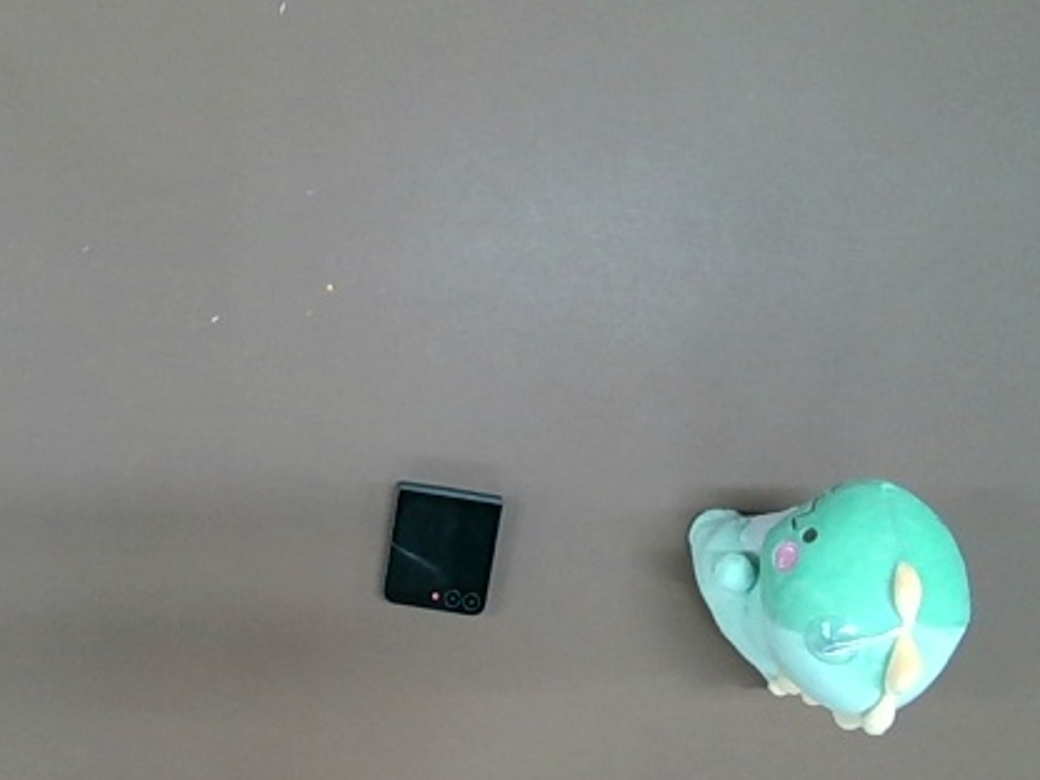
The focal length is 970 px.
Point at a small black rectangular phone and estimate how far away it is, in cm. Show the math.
Pixel: (443, 533)
Edge pixels: (434, 608), (450, 489)
Apparent size = √((450 - 434)² + (608 - 489)²) = 120 px
Actual size ≈ 8.3 cm
Distance = focal length · actual size / apparent size = 970 · 8.3 / 120 = 67.1 cm
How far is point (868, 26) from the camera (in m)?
0.607
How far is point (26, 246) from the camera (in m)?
0.651
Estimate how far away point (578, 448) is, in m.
0.655
